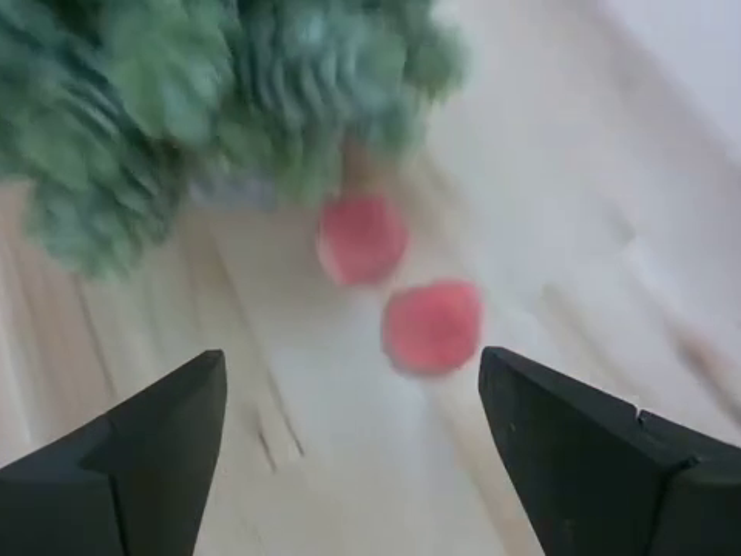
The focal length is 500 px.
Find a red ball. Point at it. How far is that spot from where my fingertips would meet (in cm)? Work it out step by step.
Where the fingertips would meet: at (355, 365), depth ≈ 10.9 cm
Red ball: at (431, 323), depth ≈ 17.0 cm
Ahead = object depth - fingertip depth = 17.0 - 10.9 = 6.1 cm
Right of the fingertips ≈ 3.2 cm
Down from the fingertips ≈ -0.4 cm
Straight-line distance = √(ahead² + right² + down²) = √(6.1² + 3.2² + (-0.4)²) = 6.9 cm
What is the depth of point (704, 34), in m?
0.188
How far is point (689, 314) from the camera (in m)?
0.160
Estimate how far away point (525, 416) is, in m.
0.087
